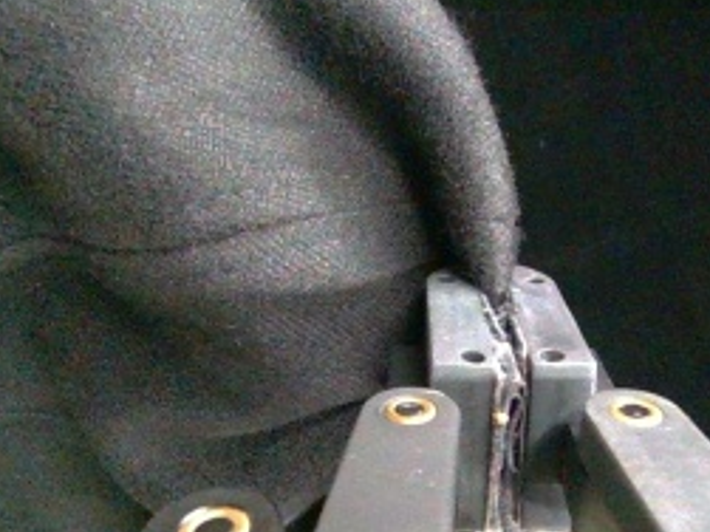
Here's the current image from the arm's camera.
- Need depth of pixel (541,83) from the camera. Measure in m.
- 1.27 m
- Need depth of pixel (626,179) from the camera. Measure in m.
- 1.19 m
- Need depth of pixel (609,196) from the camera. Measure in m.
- 1.21 m
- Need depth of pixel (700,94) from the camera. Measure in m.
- 1.08 m
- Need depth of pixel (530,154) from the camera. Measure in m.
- 1.30 m
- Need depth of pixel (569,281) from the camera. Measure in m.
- 1.29 m
